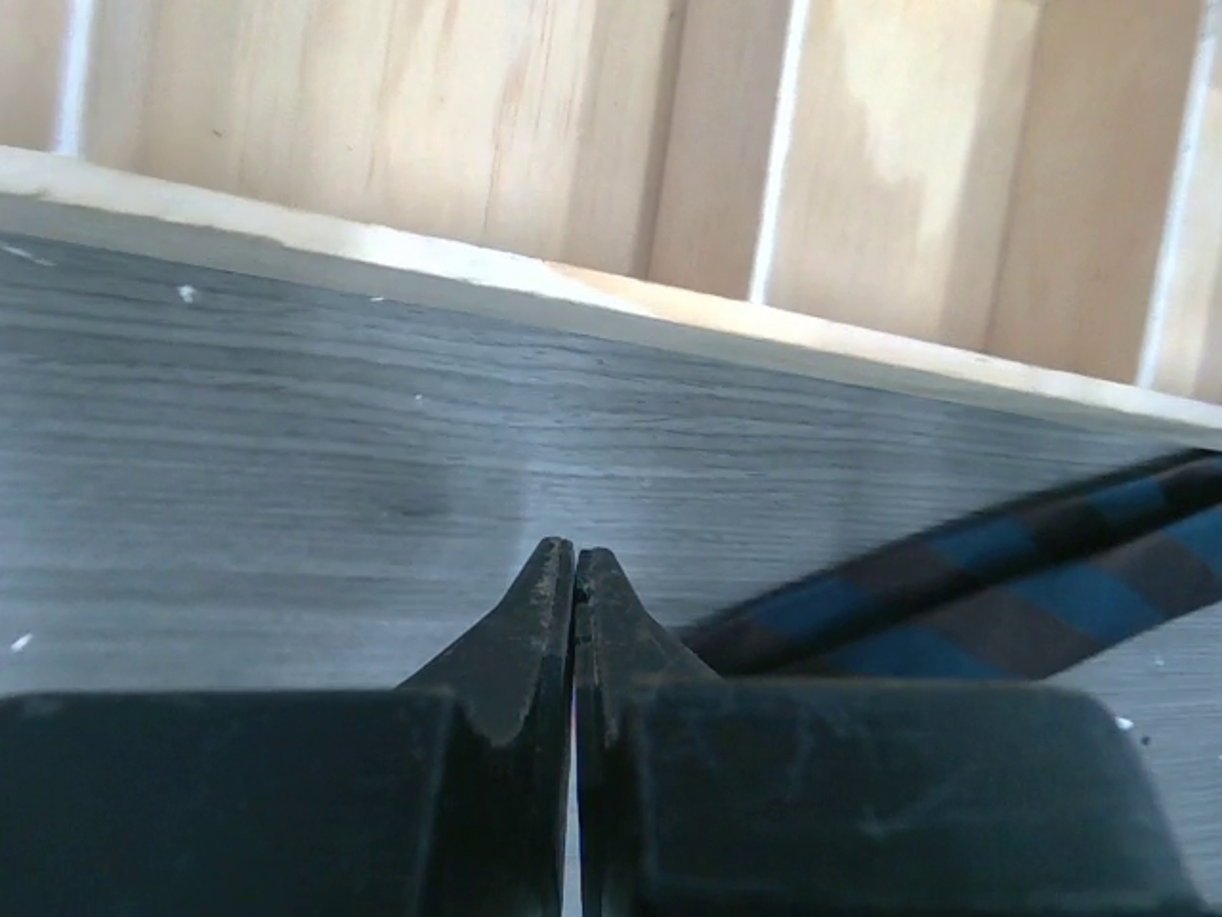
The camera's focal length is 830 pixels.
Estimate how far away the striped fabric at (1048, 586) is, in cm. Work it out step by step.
Actual span ≈ 5.0 cm
Opposite edges: (1023, 503), (1072, 664)
Span in pixels = √((1072 − 1023)² + (664 − 503)²) = 168 px
Depth = focal length × actual span / span in pixels = 830 × 5.0 / 168 = 24.7 cm
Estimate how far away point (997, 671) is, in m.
0.233
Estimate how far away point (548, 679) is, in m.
0.087
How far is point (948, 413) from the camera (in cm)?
23.3
